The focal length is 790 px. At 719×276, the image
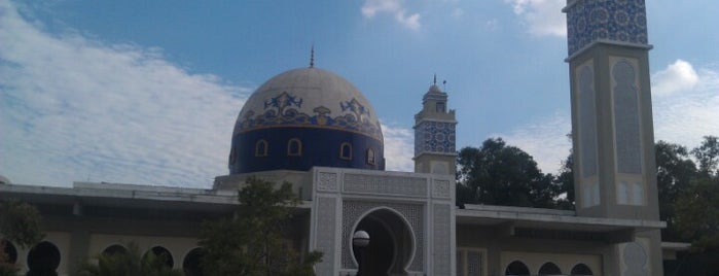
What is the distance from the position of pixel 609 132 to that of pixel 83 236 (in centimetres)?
1410

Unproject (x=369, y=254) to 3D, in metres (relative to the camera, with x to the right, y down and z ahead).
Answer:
(0.30, 3.35, 22.61)

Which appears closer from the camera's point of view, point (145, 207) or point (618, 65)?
point (145, 207)

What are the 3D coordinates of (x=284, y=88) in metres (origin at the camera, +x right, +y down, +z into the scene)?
(-2.16, -1.43, 22.59)

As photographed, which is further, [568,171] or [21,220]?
[568,171]

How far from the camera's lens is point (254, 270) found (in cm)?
1391

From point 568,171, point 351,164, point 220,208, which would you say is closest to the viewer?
point 220,208

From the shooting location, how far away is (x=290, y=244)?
19.7 meters

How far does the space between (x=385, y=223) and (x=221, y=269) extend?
295 inches

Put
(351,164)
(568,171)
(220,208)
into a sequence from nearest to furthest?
(220,208) < (351,164) < (568,171)

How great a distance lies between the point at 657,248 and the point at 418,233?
7.68 meters

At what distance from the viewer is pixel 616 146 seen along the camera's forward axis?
2191 cm

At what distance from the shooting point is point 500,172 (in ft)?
129

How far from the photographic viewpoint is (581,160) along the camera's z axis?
2311 centimetres

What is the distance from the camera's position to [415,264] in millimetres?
18734

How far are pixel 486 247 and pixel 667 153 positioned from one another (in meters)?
15.2

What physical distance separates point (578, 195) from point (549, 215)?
3.05m

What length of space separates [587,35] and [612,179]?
4436 millimetres

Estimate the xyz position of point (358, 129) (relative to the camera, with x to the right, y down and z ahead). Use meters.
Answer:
(-0.03, -0.25, 22.44)

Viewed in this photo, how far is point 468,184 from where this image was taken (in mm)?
41312

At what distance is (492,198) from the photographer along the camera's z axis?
129ft

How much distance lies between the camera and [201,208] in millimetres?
18719

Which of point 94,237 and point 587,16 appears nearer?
point 94,237
